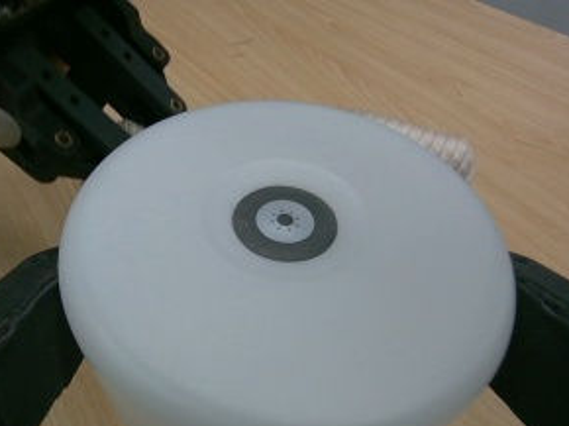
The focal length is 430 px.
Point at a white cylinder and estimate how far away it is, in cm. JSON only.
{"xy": [285, 271], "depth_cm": 6.7}
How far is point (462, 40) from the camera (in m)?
0.404
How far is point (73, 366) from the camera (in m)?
0.082
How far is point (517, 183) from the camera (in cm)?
26.9
